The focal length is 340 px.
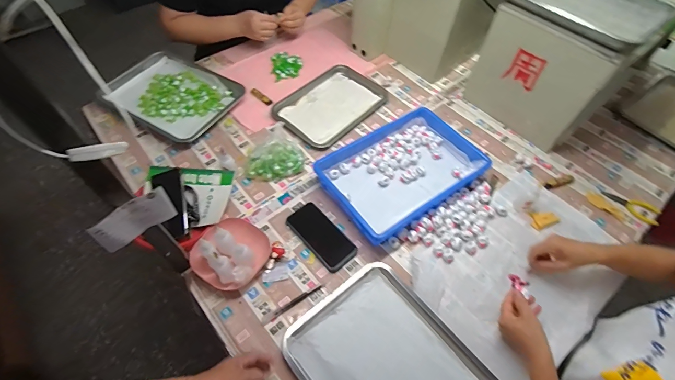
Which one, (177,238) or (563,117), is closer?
(177,238)

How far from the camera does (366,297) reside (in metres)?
0.662

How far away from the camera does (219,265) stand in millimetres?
611

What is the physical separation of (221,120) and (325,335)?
1.932 feet

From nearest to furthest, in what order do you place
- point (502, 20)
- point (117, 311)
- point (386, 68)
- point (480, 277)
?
point (480, 277)
point (502, 20)
point (386, 68)
point (117, 311)

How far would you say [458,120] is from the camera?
0.946 metres

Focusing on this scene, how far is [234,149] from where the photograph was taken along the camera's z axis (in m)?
0.874

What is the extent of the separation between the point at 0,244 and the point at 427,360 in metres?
1.715

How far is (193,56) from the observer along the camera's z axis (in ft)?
3.716

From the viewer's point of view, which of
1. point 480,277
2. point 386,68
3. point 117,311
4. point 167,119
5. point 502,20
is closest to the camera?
point 480,277

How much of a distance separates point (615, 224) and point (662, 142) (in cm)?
36.5

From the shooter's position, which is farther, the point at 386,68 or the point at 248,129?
the point at 386,68

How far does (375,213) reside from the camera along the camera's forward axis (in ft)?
2.494

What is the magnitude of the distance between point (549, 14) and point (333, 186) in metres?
0.596

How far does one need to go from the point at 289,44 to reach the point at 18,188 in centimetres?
142.1

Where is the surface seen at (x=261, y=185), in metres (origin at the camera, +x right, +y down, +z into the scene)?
(-0.178, -0.011, 0.791)

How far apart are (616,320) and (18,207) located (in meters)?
2.100

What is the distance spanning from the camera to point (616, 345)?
59.0 centimetres

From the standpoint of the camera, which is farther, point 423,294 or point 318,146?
point 318,146

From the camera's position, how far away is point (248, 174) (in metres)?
0.793

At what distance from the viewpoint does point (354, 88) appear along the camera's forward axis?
39.05 inches

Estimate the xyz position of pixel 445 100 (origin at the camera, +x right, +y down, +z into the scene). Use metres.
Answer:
(0.316, -0.262, 0.988)

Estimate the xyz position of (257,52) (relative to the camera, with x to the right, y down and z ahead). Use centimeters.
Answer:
(-25.0, -43.2, 106.2)
